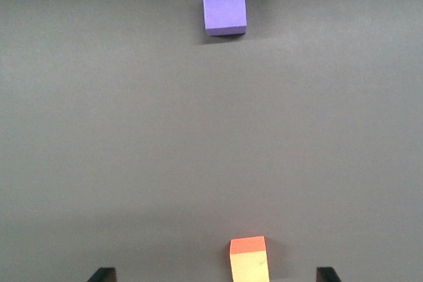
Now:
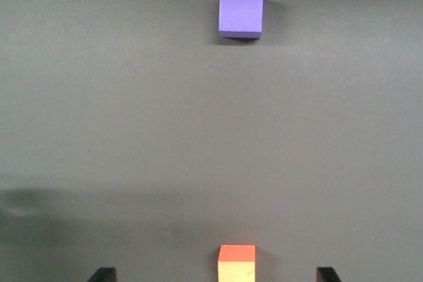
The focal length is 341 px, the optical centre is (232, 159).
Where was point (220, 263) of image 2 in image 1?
[232, 256]
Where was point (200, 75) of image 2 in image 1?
[192, 76]
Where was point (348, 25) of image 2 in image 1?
[329, 11]
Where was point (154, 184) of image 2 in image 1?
[158, 186]
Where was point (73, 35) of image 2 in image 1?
[64, 50]
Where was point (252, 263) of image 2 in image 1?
[263, 252]
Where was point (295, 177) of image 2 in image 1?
[295, 164]
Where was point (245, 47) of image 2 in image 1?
[232, 44]
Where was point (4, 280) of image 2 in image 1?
out of view
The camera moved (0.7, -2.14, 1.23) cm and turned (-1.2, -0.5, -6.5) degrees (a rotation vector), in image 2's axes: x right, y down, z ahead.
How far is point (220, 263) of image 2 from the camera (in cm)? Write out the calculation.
In image 1: (232, 256)
Lens distortion: small
Without the rotation = (232, 256) rotated by (1.2, 0.5, 6.5) degrees = (224, 248)
Shift in y = 248 - 263 = -15 px
Pixels from centre = 248 - 159 = 89 px
Depth = (focal length * move down - pixels from centre * move ahead) / shift = (341 * (-2.14) - 89 * 1.23) / (-15) = (-729.74 - 109.47) / (-15) = -839.21 / (-15) = 55.9 cm
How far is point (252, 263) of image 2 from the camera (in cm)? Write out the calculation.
In image 1: (263, 252)
Lens distortion: small
Without the rotation = (263, 252) rotated by (1.2, 0.5, 6.5) degrees = (256, 248)
Shift in y = 248 - 263 = -15 px
Pixels from centre = 248 - 159 = 89 px
Depth = (focal length * move down - pixels from centre * move ahead) / shift = (341 * (-2.14) - 89 * 1.23) / (-15) = (-729.74 - 109.47) / (-15) = -839.21 / (-15) = 55.9 cm
